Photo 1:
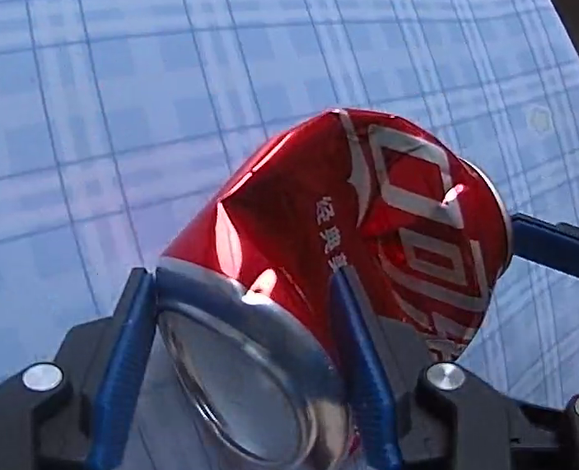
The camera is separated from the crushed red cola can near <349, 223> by 0.120 m.
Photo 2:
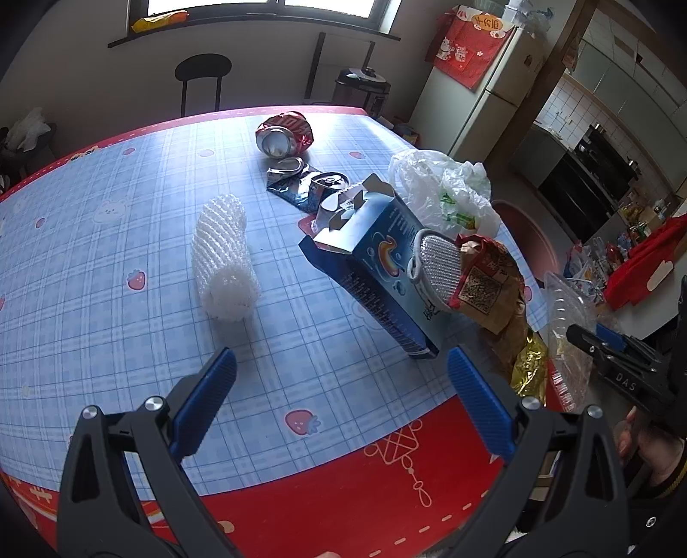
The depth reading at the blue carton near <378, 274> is 0.221 m.
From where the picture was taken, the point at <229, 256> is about 0.199 m away.
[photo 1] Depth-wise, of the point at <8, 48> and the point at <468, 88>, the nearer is the point at <8, 48>.
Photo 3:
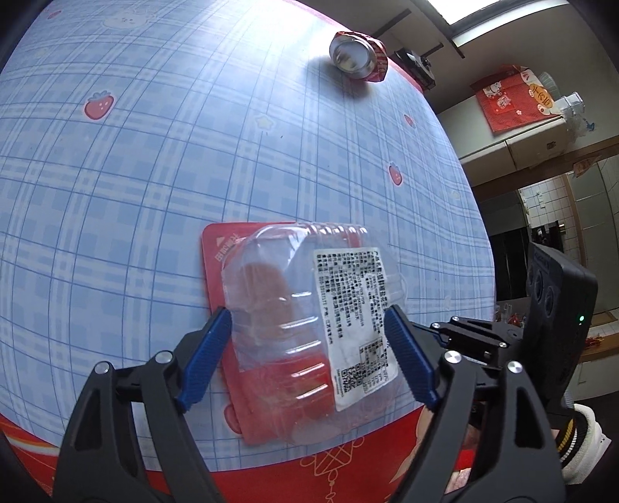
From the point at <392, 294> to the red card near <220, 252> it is 0.105 m.
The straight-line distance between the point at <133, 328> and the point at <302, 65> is 0.292 m.
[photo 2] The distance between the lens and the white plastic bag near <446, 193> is 0.345 m.
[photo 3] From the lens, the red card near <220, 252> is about 0.131 m away.
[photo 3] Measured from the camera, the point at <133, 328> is 0.095 m away.
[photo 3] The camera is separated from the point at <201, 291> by 0.122 m.
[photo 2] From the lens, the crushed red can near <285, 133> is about 0.352 m away.
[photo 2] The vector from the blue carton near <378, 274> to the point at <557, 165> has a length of 3.400 m.
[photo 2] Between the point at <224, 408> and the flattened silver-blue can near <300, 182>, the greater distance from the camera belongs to the flattened silver-blue can near <300, 182>.
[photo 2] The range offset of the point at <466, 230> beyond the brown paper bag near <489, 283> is 0.108 m.
